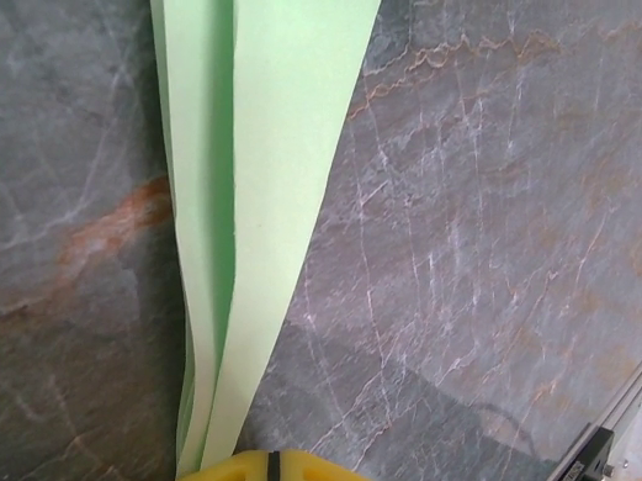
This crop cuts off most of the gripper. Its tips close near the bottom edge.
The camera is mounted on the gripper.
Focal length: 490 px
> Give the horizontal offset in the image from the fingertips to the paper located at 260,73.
0.2 centimeters to the left
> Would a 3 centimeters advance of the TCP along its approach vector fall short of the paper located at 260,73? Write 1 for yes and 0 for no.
0
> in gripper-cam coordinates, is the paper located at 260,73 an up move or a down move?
up
